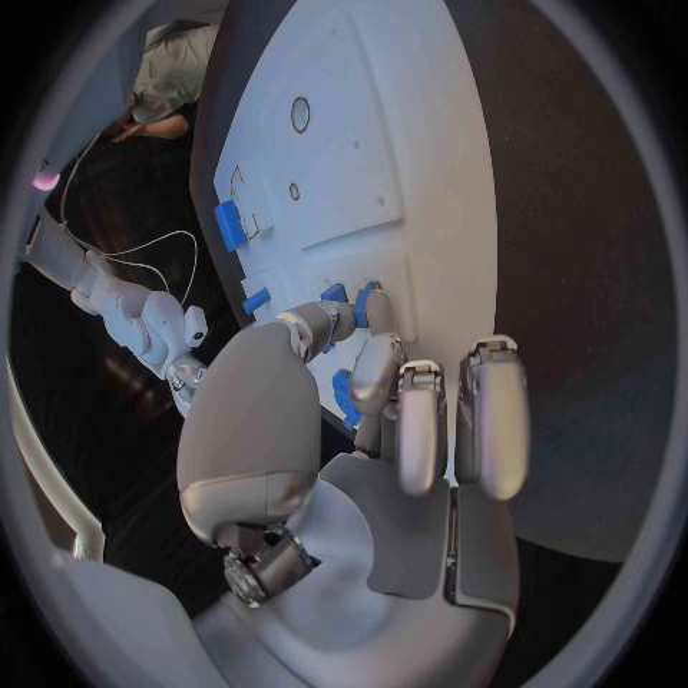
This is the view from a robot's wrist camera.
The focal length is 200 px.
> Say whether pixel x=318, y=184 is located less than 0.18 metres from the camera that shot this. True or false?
True.
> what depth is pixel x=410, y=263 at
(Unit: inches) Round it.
5 inches.
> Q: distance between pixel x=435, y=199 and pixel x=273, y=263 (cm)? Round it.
20 centimetres.
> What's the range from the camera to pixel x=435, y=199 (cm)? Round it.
9 centimetres.
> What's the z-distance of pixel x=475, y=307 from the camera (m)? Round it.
0.10 metres.
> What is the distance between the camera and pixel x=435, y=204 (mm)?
89 millimetres.
